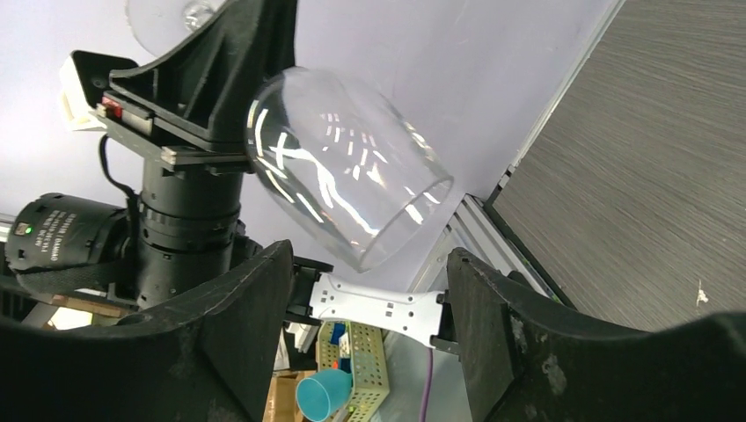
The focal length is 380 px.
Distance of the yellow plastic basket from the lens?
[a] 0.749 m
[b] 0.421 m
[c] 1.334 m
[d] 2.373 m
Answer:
a
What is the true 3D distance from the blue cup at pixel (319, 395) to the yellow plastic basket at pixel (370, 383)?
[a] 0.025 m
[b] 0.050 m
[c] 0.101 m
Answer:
c
